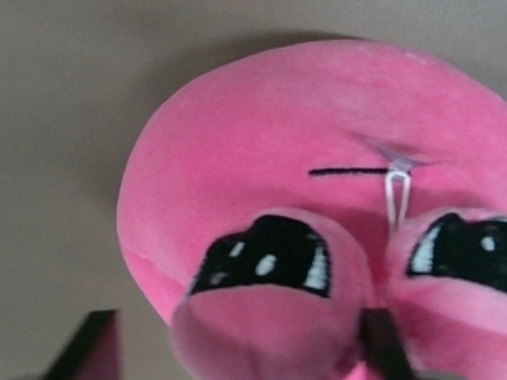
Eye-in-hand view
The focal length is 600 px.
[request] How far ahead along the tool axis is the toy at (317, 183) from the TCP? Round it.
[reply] 3 cm
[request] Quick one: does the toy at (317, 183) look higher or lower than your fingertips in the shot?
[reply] higher
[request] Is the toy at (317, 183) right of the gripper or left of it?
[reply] right
